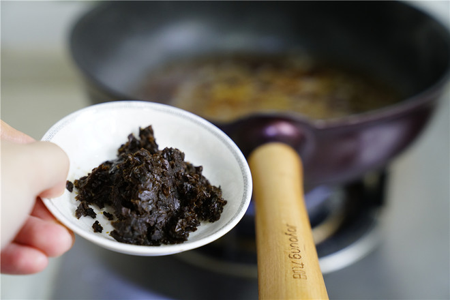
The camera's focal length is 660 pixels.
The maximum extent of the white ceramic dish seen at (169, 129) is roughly 4.3 inches.
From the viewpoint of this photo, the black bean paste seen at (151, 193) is 11.9 inches away.
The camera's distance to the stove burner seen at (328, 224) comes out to 19.6 inches.
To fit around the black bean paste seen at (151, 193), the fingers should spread 2.8 inches.
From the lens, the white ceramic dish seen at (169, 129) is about 13.6 inches away.
